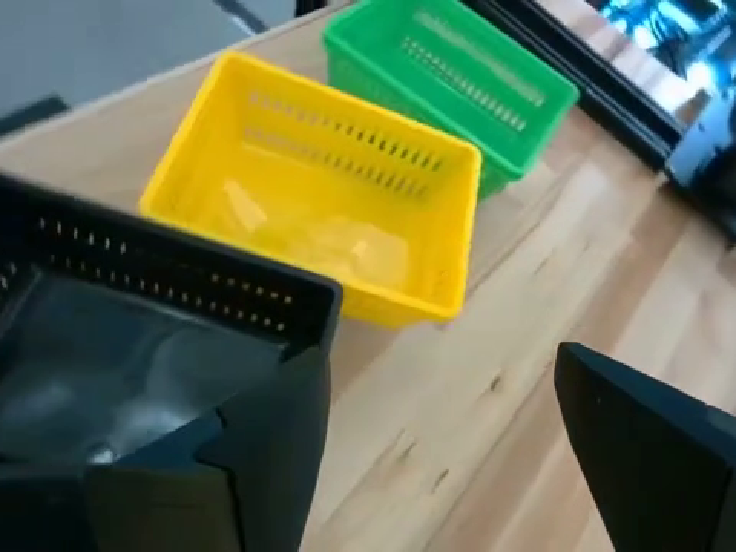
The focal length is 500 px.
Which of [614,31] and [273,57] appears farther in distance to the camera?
[614,31]

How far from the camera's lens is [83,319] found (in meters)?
0.25

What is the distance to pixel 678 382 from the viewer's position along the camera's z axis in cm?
38.8

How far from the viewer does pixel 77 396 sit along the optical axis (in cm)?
23.2

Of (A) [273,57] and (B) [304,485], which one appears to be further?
(A) [273,57]

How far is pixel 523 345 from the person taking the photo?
36.7 centimetres

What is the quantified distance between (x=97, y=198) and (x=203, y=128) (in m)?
0.09

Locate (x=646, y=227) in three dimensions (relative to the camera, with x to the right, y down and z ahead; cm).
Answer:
(27.0, -4.7, 46.3)

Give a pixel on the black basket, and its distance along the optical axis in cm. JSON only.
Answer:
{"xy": [86, 330], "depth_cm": 24.4}

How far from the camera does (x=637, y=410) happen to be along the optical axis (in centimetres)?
7.3

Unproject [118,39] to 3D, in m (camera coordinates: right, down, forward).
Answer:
(-0.743, -0.709, 1.528)

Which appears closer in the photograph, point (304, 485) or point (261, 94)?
point (304, 485)

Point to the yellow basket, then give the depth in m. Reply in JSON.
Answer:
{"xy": [324, 192], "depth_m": 0.323}

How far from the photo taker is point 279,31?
415 mm

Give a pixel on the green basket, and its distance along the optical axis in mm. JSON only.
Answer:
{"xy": [446, 77], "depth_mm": 385}

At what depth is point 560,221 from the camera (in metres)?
0.44

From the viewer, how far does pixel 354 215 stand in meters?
0.32

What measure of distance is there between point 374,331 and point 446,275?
0.10 meters

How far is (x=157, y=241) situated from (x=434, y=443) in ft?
0.67

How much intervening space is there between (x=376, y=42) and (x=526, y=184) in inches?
7.24
